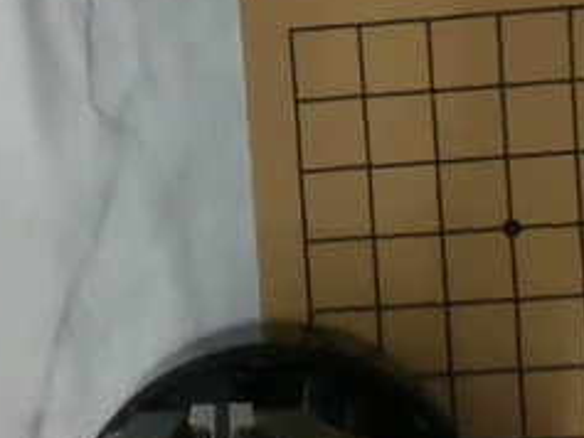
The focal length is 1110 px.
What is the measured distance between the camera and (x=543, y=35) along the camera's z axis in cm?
36.2

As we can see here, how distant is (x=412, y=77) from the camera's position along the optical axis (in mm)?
363

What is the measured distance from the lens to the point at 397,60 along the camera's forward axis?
1.189ft

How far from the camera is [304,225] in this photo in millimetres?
370

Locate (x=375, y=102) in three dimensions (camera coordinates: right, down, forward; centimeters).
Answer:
(2.8, -3.8, 36.5)

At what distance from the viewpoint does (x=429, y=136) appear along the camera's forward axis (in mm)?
366

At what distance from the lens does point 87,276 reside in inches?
14.59

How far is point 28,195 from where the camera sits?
366 millimetres

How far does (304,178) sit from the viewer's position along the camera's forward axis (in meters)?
0.37

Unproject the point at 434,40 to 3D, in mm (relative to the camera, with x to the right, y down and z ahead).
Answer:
(47, -58, 362)

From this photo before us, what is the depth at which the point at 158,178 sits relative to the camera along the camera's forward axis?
0.37 m

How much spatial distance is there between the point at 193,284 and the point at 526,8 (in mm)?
142

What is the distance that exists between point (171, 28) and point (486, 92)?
0.10m

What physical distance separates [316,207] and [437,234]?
41 mm

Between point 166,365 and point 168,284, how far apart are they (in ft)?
0.09

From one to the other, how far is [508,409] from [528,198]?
7.1 cm

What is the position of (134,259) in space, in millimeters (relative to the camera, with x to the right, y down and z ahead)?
(-52, 13, 370)

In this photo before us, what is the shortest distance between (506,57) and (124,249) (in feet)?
0.46
